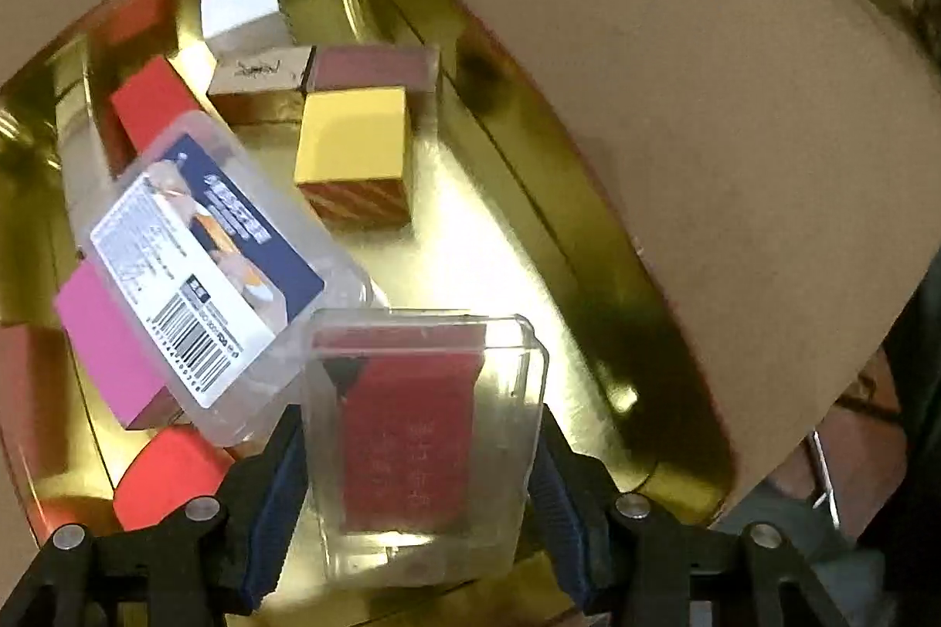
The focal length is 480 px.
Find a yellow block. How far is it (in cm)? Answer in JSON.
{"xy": [354, 165], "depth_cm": 12.3}
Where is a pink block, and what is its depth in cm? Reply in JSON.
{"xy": [105, 343], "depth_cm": 12.3}
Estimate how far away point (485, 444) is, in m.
0.090
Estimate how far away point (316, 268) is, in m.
0.115
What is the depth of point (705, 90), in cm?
14.6
